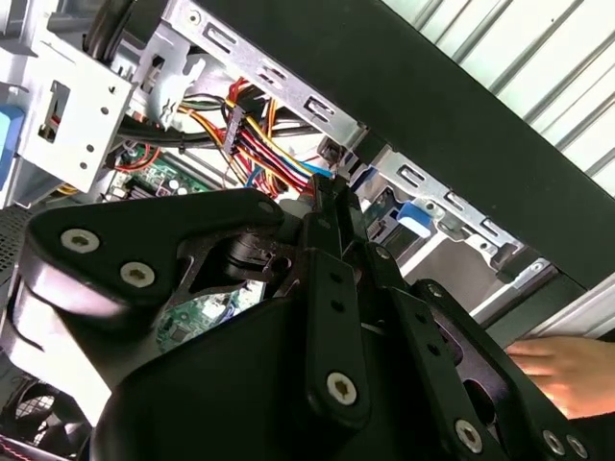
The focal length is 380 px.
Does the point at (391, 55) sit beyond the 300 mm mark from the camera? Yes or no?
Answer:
No.
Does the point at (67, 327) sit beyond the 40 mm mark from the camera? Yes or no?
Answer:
Yes.
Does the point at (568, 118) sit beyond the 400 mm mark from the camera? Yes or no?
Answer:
No.
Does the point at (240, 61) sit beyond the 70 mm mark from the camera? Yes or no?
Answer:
Yes.
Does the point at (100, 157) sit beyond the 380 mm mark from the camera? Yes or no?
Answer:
No.
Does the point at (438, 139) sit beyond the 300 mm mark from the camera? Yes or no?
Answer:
No.
